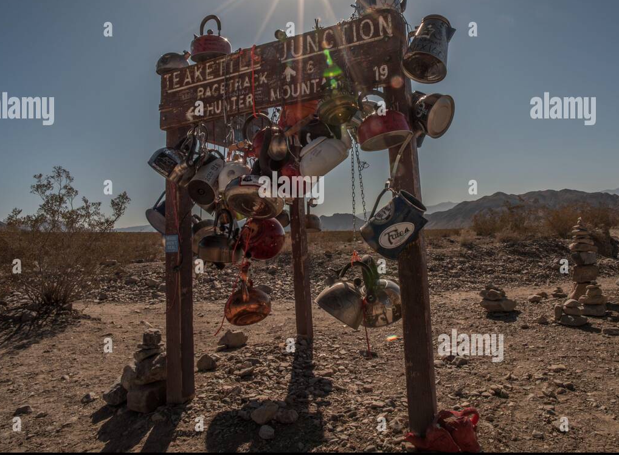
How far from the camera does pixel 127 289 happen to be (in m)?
10.6

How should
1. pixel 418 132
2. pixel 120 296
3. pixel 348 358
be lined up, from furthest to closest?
pixel 120 296 > pixel 348 358 > pixel 418 132

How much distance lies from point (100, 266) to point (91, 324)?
2.62 m

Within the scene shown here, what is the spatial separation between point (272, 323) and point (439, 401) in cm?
367

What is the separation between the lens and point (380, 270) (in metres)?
3.59

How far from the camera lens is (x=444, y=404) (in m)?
3.50

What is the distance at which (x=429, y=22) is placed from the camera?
2.57 meters

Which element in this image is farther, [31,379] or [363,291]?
[31,379]

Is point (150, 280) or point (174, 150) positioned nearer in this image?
point (174, 150)

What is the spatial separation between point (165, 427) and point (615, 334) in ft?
18.7

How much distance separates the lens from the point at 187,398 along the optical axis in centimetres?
366

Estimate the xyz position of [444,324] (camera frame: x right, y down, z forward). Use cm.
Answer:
(226, 162, 649)

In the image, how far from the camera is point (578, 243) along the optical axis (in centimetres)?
728

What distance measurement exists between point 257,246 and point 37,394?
3.39 metres

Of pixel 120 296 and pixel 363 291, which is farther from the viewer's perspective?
pixel 120 296

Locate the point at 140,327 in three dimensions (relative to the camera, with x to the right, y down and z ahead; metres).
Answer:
(-3.25, 1.91, 7.09)

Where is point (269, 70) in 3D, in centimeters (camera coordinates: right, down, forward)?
(-35, -138, 321)

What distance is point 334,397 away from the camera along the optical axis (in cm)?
361

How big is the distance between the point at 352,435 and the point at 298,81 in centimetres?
285

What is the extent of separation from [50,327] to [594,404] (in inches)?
318

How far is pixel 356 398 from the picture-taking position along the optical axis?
3577 mm

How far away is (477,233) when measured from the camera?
20303 mm

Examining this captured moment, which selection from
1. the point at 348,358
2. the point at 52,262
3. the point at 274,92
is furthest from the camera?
the point at 52,262
